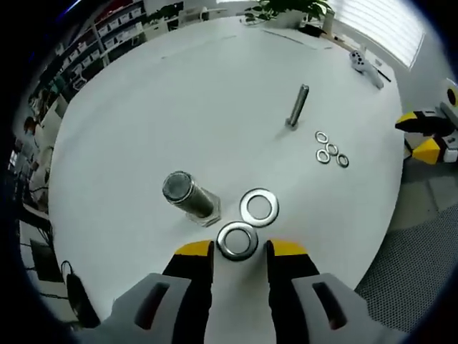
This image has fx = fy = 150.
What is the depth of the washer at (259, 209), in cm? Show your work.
Actual size ~ 3.6 cm
Opposite edges: (259, 188), (259, 226)
Size in the image = 226 - 188 = 38 px
Depth = focal length * actual size / size in the image = 150 * 3.6 / 38 = 14.2 cm
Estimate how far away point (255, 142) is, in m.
0.165
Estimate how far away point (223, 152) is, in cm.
16.1
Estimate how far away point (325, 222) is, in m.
0.127
